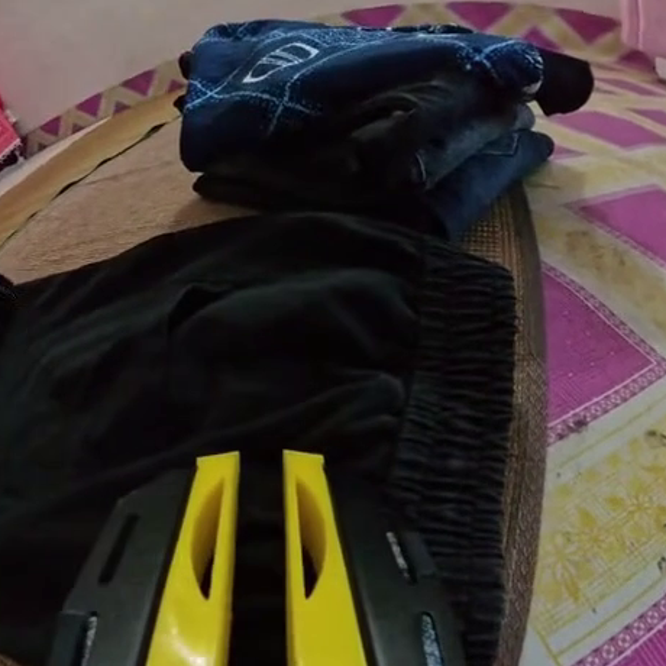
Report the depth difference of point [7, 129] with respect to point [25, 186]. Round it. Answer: 95 centimeters.
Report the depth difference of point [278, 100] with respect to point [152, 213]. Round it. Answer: -21 centimeters.
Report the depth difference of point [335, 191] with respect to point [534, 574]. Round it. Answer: 20 centimeters.
